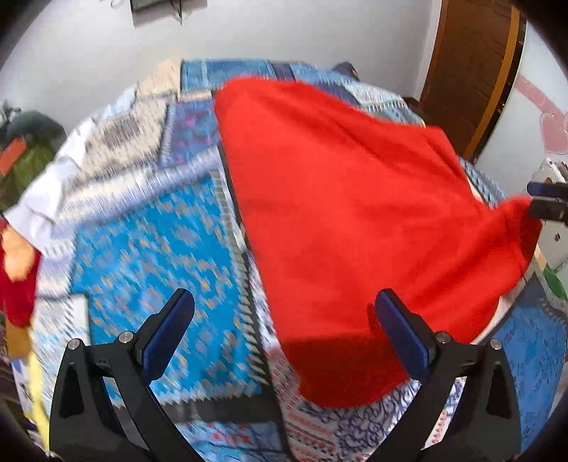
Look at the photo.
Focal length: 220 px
For my depth test, please say which of the spot at pixel (257, 53) and the spot at pixel (380, 83) is the farther object.
A. the spot at pixel (257, 53)
B. the spot at pixel (380, 83)
Answer: B
For my depth test, please say which of the spot at pixel (143, 349) and the spot at pixel (184, 207) is the farther object.
A. the spot at pixel (184, 207)
B. the spot at pixel (143, 349)
Answer: A
For my depth test, please say which of the spot at pixel (457, 116) and the spot at pixel (326, 71) is the farther object.
A. the spot at pixel (457, 116)
B. the spot at pixel (326, 71)
Answer: A
What depth does the camera see the spot at pixel (197, 242) at?
A. 24.3 cm
B. 14.6 cm
Answer: A
Quick check: how far is the spot at pixel (197, 242) from the spot at pixel (326, 71)?
A. 175.0 cm
B. 88.4 cm
C. 62.8 cm
D. 124.3 cm
Answer: C
